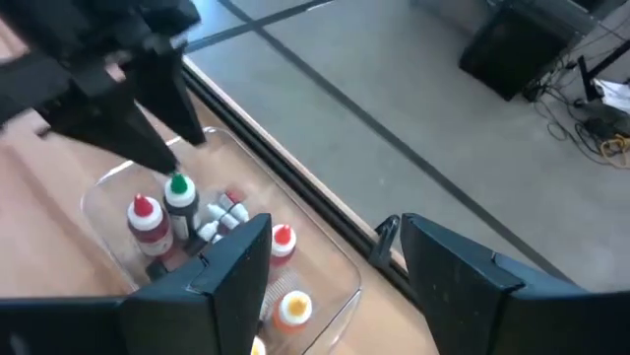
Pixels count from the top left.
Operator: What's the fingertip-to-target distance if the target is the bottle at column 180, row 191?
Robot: 23.5 cm
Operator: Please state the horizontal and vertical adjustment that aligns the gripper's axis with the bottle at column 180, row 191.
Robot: 13.6 cm to the left; 6.4 cm down
